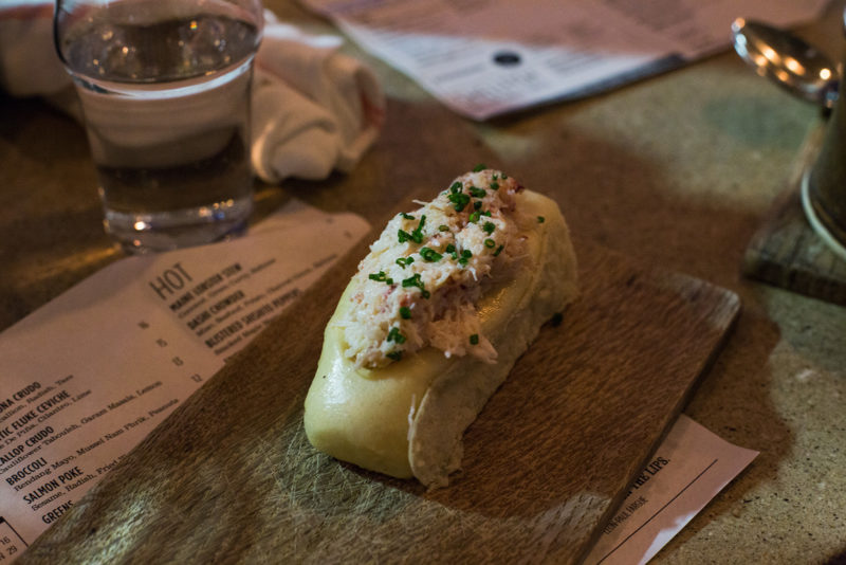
**Between the shredded crab meat and the glass base at x=178, y=226, which is further from where the shot was taken?**
the glass base

**So is point x=655, y=19 further from the camera than 200 centimetres, would you say?**
no

**Between the glass base at x=178, y=226 and the steamed mantou bun at x=438, y=325, how far is it in cm? Roughly is fine. Don't use digits.**
sixteen centimetres

**the depth at the steamed mantou bun in cm? Roughly is fine. Don't use digits.**
forty-two centimetres

